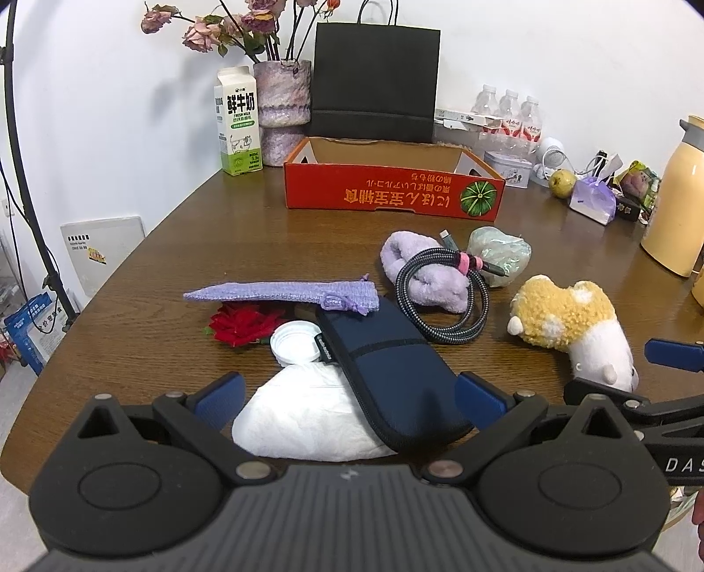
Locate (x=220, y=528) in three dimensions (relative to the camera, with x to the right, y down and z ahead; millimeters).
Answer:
(-21, 38, 40)

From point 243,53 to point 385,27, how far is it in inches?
13.51

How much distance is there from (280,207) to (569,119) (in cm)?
79.8

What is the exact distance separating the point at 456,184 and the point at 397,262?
213mm

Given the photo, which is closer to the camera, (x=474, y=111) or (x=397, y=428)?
(x=397, y=428)

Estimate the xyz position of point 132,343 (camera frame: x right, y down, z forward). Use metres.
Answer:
(-0.194, 0.045, 0.242)

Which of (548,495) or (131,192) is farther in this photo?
(131,192)

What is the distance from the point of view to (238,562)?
0.111 feet

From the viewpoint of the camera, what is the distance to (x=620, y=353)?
185 millimetres

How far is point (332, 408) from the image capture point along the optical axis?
0.190 m

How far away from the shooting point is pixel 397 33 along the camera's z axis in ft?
1.621

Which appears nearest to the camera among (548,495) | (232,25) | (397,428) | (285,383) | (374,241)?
(548,495)

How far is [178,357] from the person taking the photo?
0.236m

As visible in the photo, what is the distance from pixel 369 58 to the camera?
532 millimetres

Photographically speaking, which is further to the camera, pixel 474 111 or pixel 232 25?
pixel 474 111

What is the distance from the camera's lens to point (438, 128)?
0.623 metres

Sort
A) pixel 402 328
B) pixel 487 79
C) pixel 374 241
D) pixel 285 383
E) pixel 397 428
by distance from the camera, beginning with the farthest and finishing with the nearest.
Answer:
pixel 487 79
pixel 374 241
pixel 402 328
pixel 285 383
pixel 397 428

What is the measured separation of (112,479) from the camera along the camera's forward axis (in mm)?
45

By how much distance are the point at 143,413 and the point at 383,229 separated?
0.378 metres

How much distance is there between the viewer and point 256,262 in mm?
352

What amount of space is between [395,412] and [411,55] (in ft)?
2.115

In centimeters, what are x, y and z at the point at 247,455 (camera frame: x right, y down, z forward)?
(-2.3, 3.6, 6.4)

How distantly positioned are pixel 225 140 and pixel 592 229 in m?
0.750
